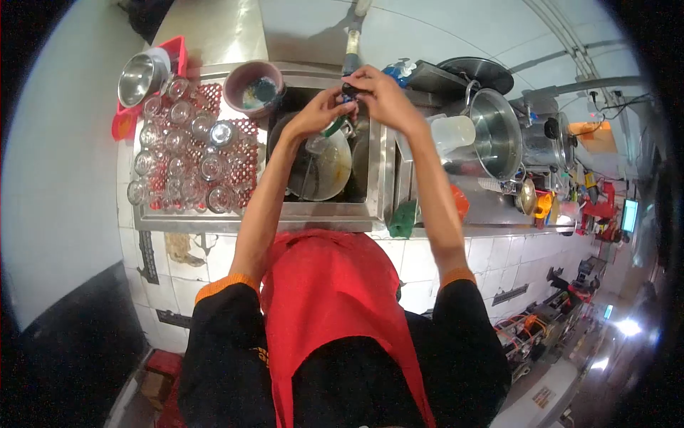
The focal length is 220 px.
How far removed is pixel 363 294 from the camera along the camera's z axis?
356mm

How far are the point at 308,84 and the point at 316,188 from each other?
45.0cm

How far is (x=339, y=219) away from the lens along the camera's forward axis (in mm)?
743

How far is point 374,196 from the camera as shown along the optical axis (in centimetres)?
77.0

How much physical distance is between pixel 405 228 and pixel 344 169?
38.3cm

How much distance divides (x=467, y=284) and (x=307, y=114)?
0.426m

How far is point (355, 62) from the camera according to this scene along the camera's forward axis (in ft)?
1.255

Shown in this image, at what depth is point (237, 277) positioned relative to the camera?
1.031 ft

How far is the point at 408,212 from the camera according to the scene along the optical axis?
0.718 metres

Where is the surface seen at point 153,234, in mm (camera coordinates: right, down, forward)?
(-1504, 161, 1321)

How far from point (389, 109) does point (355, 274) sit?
299 mm

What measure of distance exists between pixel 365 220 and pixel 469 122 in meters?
0.471

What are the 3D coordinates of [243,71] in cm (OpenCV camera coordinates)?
(-28.7, -44.0, 52.4)

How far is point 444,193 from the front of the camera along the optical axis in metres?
0.351

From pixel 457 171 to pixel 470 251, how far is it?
5.377 feet

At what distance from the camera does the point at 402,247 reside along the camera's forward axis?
69.32 inches

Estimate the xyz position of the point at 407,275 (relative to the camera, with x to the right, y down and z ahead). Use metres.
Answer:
(0.615, 0.534, 1.816)

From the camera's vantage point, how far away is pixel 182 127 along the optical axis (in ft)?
1.547
